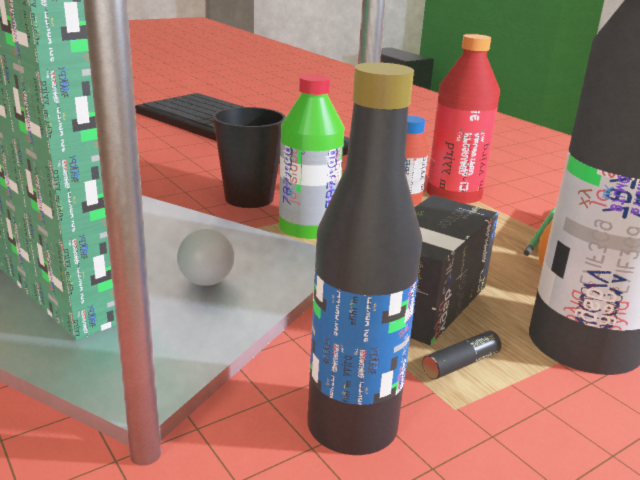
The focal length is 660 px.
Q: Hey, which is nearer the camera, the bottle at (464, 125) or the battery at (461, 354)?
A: the battery
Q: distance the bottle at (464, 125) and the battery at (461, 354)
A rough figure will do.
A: 34 cm
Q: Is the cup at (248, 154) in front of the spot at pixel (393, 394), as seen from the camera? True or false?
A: false
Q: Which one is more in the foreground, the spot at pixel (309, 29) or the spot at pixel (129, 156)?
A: the spot at pixel (129, 156)
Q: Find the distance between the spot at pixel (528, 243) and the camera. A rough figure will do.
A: 70 cm
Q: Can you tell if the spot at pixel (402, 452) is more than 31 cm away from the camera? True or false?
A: true
